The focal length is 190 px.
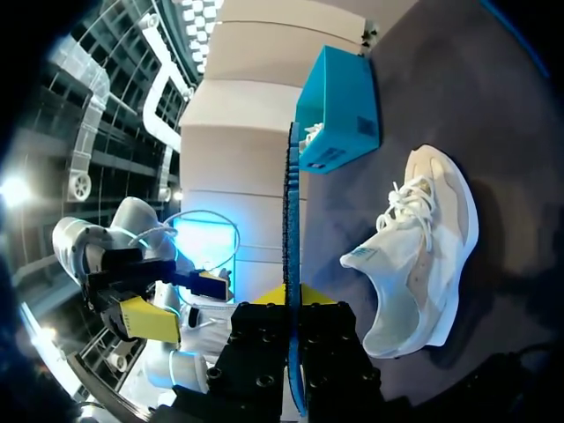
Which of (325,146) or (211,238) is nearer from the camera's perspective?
(325,146)

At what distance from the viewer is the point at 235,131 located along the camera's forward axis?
1.511m

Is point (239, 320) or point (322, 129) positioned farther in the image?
point (322, 129)

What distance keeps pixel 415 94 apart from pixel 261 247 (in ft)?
6.195

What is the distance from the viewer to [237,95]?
1571 millimetres

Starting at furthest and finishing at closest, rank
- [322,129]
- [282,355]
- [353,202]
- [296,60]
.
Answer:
[296,60]
[353,202]
[322,129]
[282,355]

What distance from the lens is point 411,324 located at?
167 mm

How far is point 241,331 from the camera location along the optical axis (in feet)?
0.222

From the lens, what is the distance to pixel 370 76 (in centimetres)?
36.2

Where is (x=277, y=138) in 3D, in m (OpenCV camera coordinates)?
(-0.156, -0.725, 1.614)

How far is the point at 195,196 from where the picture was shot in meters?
1.792

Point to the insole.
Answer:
[293,220]

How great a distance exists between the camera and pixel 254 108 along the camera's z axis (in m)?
1.559

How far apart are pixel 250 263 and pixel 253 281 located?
0.204 m

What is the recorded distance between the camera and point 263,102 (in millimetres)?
1604

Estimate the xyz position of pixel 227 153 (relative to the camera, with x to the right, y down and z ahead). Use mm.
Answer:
(-636, -606, 1633)

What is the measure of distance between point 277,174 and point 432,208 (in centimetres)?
175.4

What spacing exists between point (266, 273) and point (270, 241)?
35.3 cm
